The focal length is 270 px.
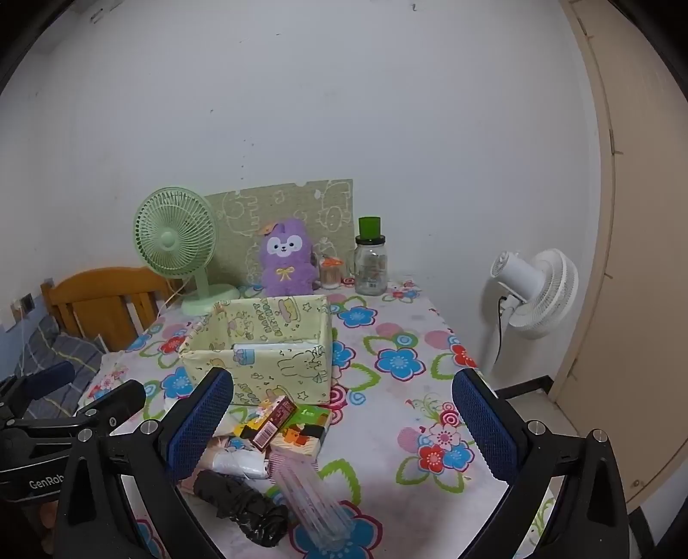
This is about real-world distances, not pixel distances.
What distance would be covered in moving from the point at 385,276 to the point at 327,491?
513 mm

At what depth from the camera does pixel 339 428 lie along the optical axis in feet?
0.98

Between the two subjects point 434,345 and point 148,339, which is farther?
point 148,339

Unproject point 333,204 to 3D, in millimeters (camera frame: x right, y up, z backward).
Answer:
(-22, 247, -698)

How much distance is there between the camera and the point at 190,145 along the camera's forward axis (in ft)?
1.93

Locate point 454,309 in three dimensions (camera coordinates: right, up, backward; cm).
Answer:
(38.2, -5.2, -84.5)

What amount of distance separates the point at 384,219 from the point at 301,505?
689 mm

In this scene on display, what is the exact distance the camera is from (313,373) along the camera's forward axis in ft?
1.01

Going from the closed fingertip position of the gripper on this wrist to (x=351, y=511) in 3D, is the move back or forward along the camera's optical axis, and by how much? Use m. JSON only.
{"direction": "forward", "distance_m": 0.065}

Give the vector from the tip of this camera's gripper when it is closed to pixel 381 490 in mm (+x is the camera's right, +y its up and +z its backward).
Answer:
(39, -165, -86)

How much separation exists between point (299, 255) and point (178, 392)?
1.387 ft

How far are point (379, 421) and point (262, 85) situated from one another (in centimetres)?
81.7

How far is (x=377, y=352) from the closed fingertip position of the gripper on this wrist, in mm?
322

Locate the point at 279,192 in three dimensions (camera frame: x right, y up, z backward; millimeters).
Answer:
(-171, 280, -675)

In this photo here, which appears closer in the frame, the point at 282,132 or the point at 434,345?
the point at 434,345

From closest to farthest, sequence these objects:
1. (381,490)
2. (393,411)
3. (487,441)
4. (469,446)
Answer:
(487,441)
(381,490)
(469,446)
(393,411)

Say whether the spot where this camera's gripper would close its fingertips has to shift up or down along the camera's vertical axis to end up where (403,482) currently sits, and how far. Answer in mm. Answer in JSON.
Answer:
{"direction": "down", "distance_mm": 160}

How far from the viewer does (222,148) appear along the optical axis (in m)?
0.61

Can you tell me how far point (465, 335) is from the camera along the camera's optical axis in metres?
0.89

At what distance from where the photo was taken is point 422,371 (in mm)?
386

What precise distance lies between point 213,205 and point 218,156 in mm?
145

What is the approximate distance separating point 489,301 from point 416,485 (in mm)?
789

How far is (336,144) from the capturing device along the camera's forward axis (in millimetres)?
630

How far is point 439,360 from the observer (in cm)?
40.6

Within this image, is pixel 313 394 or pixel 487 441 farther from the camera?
pixel 313 394

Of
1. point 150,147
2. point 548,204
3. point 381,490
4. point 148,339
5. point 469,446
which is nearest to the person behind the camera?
point 381,490

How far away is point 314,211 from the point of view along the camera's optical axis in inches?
27.66
